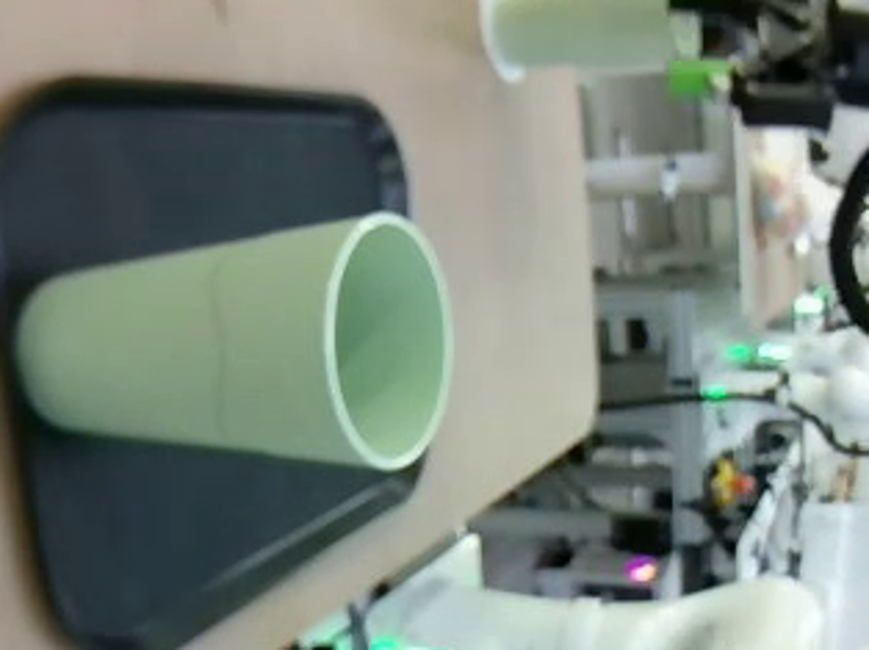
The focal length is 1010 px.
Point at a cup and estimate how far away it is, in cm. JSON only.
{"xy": [300, 341], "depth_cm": 30.6}
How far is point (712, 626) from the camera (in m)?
0.88
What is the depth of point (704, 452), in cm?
217.6
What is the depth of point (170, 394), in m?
0.35
